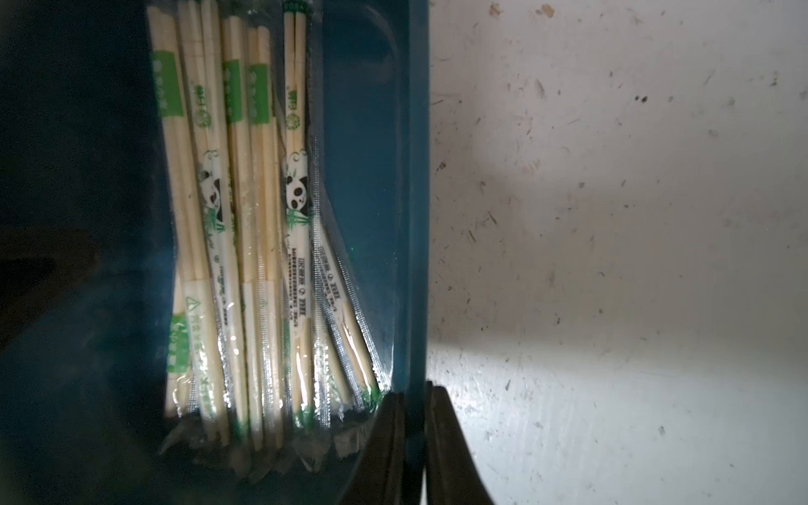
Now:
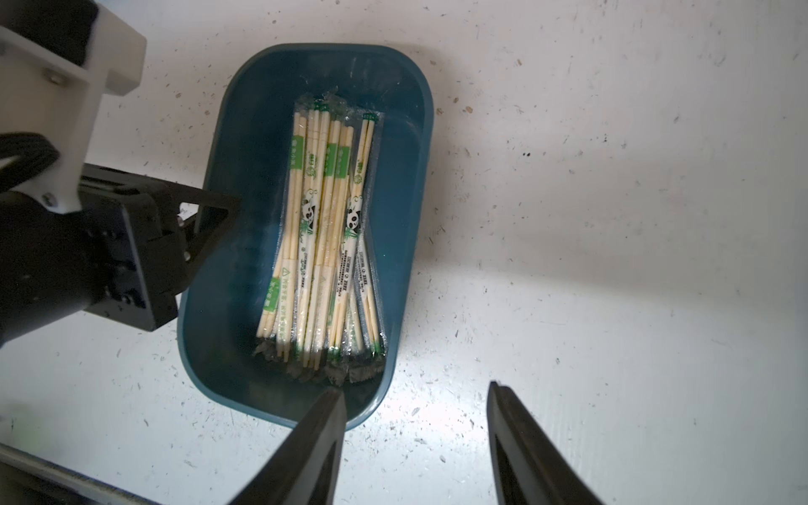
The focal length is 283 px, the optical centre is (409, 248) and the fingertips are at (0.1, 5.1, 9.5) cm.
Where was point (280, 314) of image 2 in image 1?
[198, 374]
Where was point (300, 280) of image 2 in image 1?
[221, 312]
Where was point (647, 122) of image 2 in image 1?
out of view
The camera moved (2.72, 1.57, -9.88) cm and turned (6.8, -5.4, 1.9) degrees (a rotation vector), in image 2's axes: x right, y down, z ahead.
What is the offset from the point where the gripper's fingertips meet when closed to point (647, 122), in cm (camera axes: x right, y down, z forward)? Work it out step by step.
Match in image 1: out of view, so can't triangulate
Depth by eye ≈ 21.9 cm
Right of the camera ≈ 18.4 cm
Down from the camera ≈ -9.1 cm
From the fingertips = (right, down, depth) - fingertips = (18.4, -9.1, 21.9) - (0.1, 5.1, 9.5) = (18.3, -14.2, 12.4) cm
Between the fingers? no
